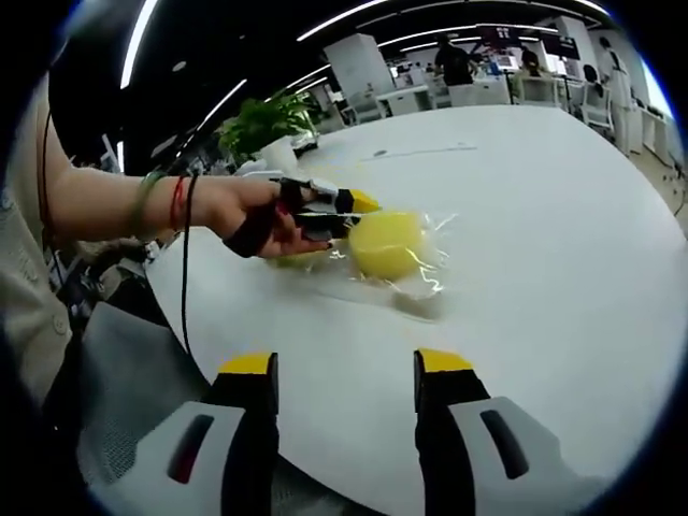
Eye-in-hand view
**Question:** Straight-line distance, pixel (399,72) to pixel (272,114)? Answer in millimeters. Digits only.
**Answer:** 5361

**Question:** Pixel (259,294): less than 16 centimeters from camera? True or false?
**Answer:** False

